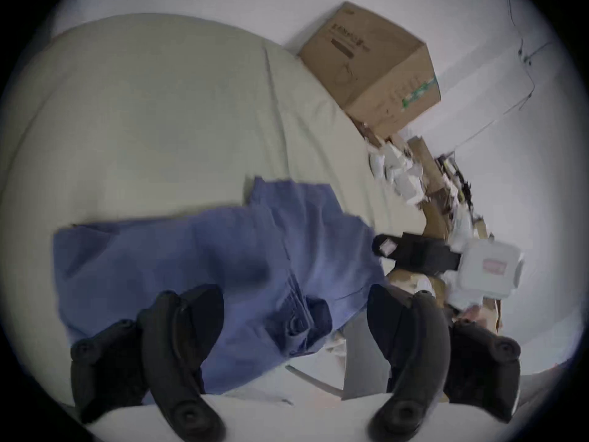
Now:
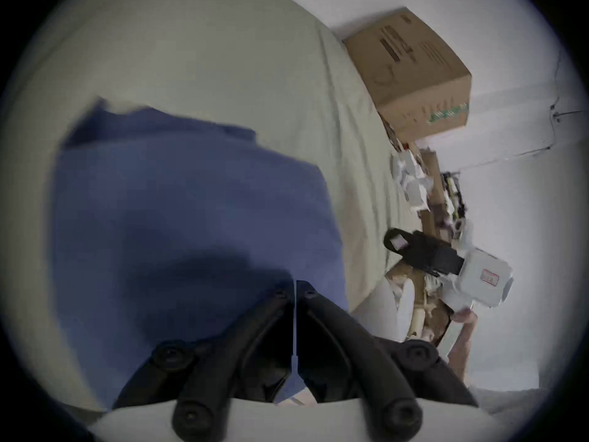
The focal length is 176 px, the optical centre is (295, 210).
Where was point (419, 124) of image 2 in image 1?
[393, 114]
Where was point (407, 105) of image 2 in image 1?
[374, 98]
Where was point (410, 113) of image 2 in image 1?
[380, 105]
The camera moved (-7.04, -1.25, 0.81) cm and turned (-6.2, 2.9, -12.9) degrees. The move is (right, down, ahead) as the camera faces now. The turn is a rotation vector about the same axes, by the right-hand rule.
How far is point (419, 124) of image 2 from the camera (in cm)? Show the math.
In image 1: (393, 114)
Lens distortion: too large to triangulate
Estimated depth ≈ 78.0 cm
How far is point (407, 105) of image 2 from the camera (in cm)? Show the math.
In image 1: (374, 98)
Lens distortion: too large to triangulate
Estimated depth ≈ 62.6 cm
